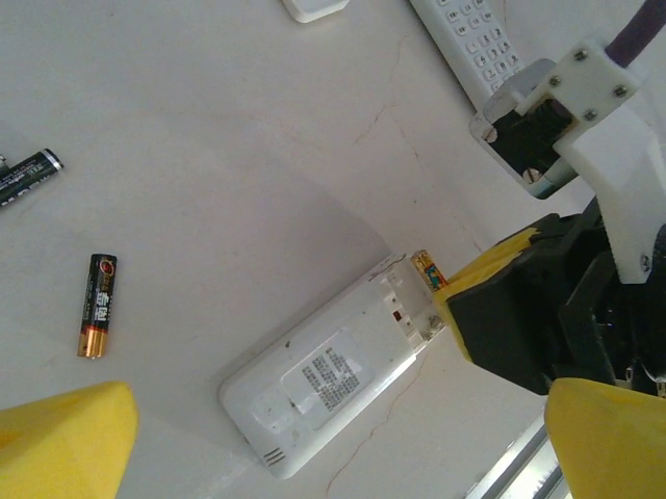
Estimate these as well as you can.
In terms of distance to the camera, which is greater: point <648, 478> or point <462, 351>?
Point <462, 351>.
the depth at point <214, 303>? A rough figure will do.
Roughly 0.20 m.
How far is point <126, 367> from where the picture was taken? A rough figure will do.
Roughly 0.18 m.
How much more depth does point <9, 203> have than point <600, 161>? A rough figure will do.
Roughly 0.05 m.
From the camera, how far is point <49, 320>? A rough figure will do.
Roughly 0.17 m.
